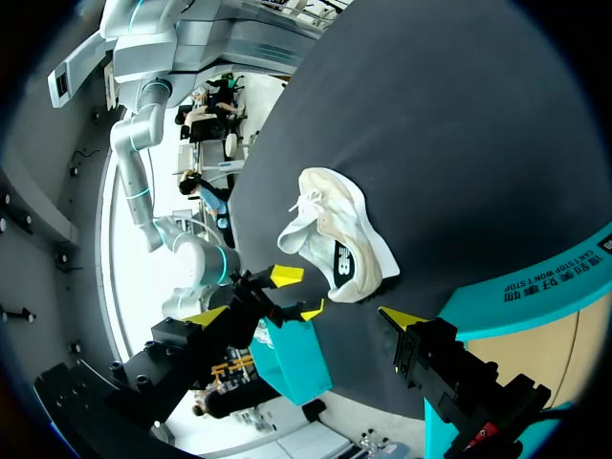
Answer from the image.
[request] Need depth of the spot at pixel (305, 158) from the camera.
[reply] It's roughly 19.4 in from the lens.
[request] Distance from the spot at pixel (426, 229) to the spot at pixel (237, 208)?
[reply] ~37.8 in
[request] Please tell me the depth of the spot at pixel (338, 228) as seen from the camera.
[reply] Its depth is about 12.3 in.
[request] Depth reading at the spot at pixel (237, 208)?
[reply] Roughly 41.2 in.
